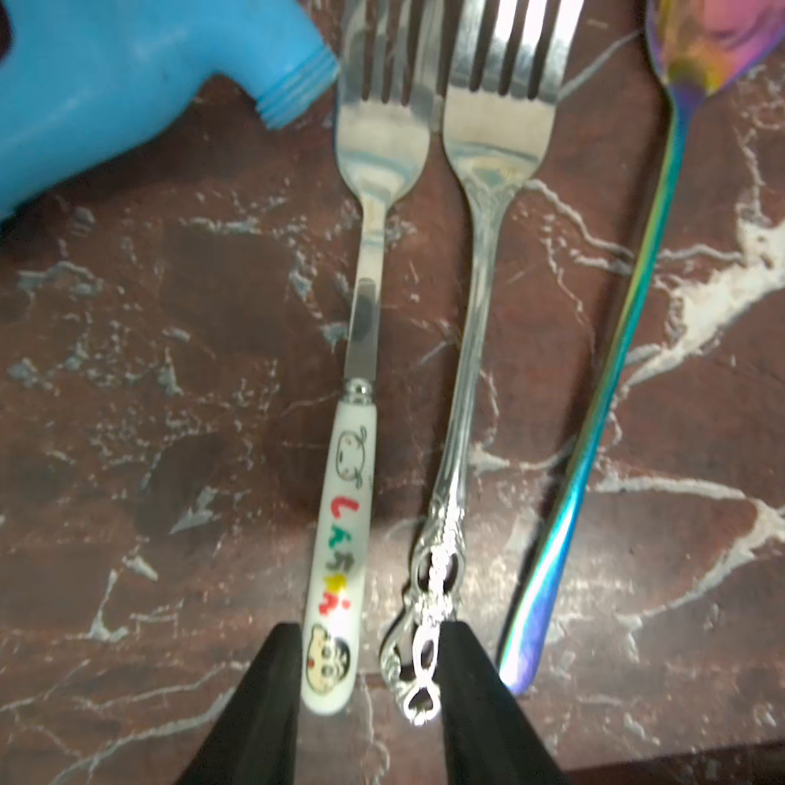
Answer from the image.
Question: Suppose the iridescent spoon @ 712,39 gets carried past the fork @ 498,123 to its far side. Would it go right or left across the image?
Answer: left

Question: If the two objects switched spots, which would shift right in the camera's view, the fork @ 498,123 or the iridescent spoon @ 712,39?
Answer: the fork

